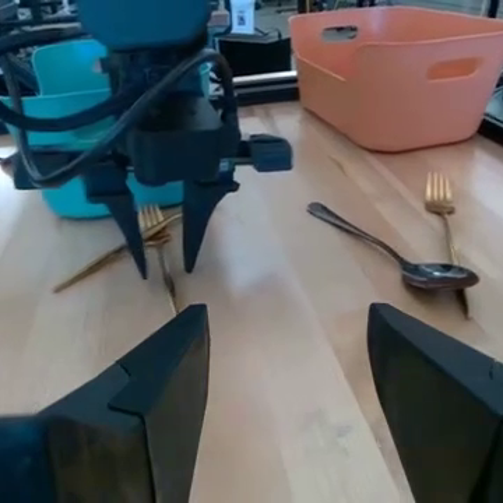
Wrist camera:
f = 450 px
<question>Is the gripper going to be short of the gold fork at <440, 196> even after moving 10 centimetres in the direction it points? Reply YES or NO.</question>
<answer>YES</answer>
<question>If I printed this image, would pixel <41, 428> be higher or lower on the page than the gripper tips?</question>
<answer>lower</answer>
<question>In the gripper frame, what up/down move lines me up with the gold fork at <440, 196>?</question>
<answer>down 4.0 centimetres</answer>
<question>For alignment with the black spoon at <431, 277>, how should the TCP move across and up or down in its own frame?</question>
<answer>right 11.3 centimetres, down 6.5 centimetres</answer>
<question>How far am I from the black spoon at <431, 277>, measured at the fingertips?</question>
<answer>about 22.2 centimetres</answer>
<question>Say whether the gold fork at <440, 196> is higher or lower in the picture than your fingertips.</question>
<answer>higher</answer>
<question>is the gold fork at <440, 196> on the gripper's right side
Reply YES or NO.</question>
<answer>YES</answer>
